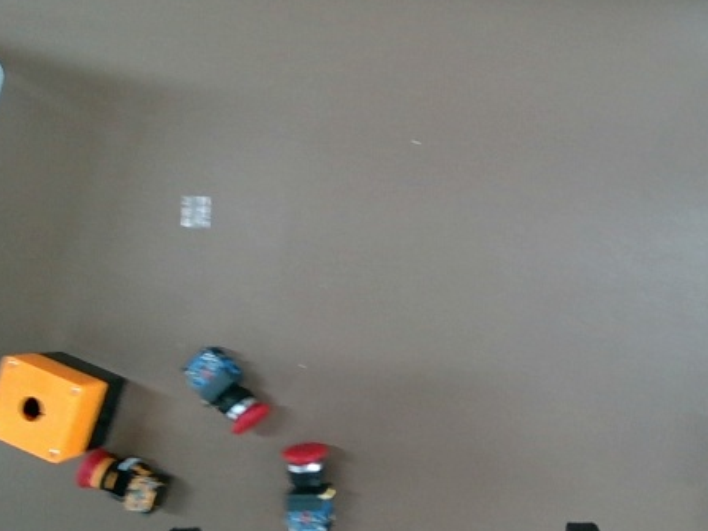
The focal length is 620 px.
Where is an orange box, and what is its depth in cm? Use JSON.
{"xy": [53, 403], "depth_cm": 52.5}
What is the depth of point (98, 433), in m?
0.57
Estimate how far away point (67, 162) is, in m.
0.59
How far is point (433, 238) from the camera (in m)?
0.54
